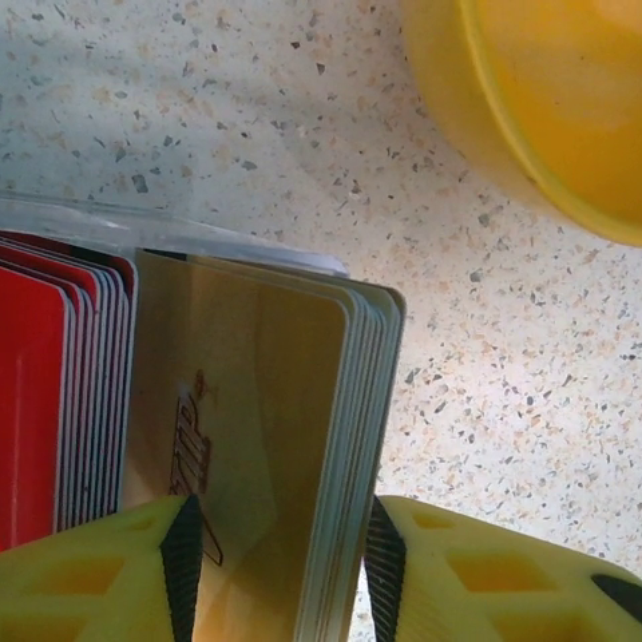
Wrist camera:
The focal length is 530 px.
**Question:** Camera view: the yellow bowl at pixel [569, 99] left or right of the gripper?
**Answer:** right

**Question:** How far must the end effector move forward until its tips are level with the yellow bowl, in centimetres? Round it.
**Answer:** roughly 9 cm

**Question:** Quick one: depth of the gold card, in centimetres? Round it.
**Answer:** roughly 8 cm

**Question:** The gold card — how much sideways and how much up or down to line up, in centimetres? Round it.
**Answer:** left by 1 cm, then up by 3 cm

